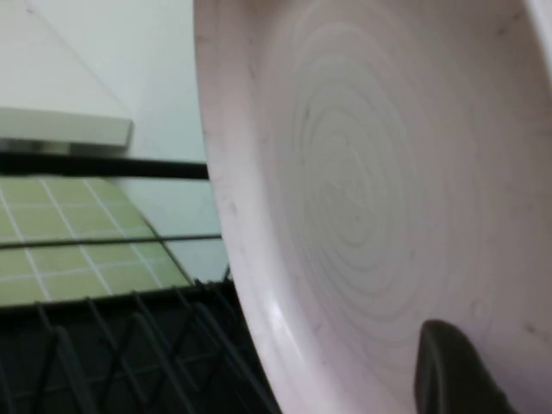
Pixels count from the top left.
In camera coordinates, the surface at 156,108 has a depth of 55.8 centimetres.
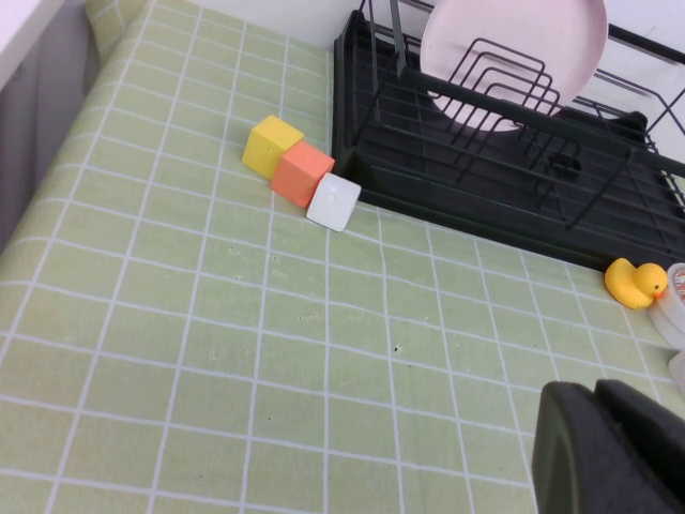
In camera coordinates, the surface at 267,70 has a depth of 67.3 centimetres.
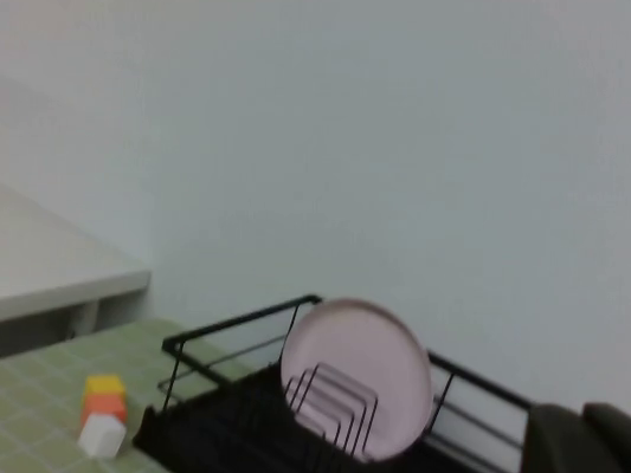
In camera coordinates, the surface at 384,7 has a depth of 83.7 centimetres.
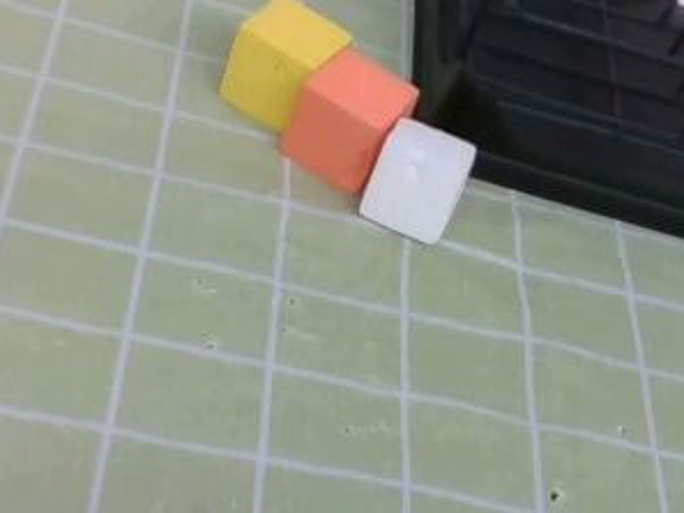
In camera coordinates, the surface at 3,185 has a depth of 49.5 centimetres.
